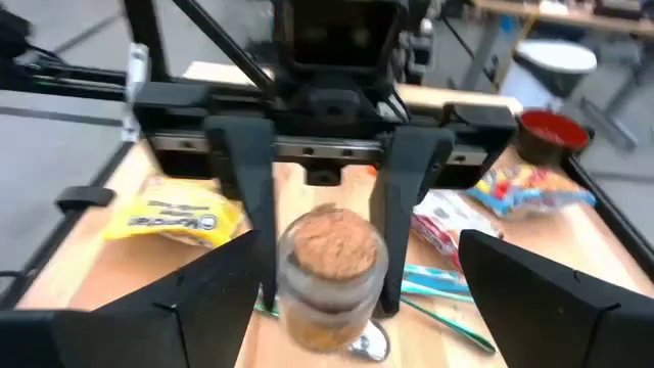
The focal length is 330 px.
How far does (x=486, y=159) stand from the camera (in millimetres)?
175

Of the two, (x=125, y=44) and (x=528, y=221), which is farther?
(x=125, y=44)

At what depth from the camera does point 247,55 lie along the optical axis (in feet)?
1.756

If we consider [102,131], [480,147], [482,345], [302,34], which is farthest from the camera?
[102,131]

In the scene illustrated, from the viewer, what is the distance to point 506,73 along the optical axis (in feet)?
6.620

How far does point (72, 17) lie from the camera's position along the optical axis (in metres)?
2.738

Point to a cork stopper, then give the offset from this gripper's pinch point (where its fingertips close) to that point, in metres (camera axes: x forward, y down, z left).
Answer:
(329, 243), offset (0.009, 0.002, 0.010)

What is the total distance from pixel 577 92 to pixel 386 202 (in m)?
3.643

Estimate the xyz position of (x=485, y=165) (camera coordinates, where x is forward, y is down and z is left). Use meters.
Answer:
(0.178, -0.011, -0.085)

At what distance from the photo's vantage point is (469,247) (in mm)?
100

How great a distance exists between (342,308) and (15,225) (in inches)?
69.81

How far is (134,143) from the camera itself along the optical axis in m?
0.505

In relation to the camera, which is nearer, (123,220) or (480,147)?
(480,147)

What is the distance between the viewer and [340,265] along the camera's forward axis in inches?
4.42

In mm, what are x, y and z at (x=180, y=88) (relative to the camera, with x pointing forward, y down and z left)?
(151, -45, 68)

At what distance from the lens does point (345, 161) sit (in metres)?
0.175

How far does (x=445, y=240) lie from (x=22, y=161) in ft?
6.658

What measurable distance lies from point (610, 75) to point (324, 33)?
4.265 metres
